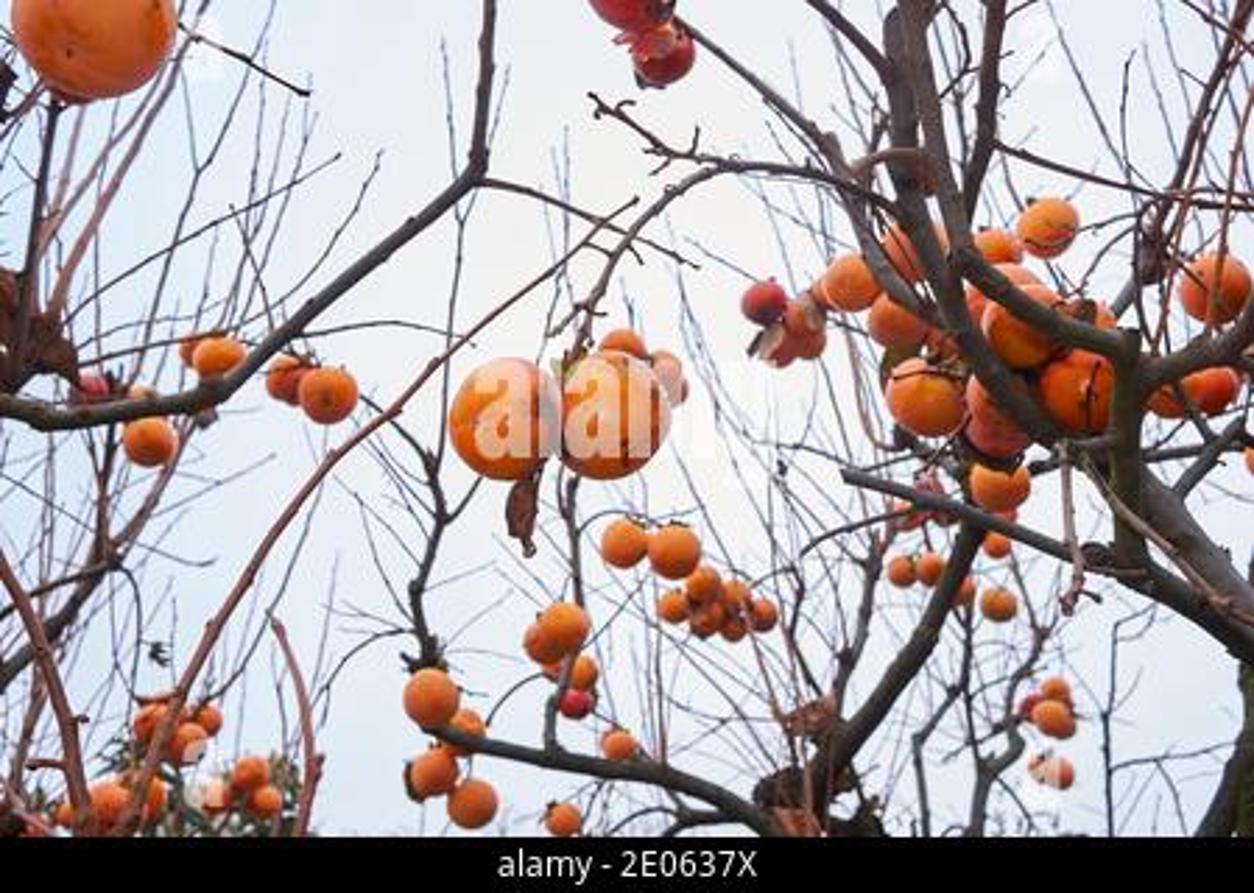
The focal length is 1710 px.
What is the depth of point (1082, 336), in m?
0.98
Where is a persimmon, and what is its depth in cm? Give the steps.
Pixel: (613, 417)
Edge pixels: (601, 478), (621, 355)
Size in pixels = √((621 − 601)² + (478 − 355)²) = 125 px
Physical size ≈ 6.8 cm
Depth = focal length × physical size / size in pixels = 1710 × 6.8 / 125 = 93.0 cm
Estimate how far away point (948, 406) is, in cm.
113.3
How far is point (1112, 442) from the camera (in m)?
1.00
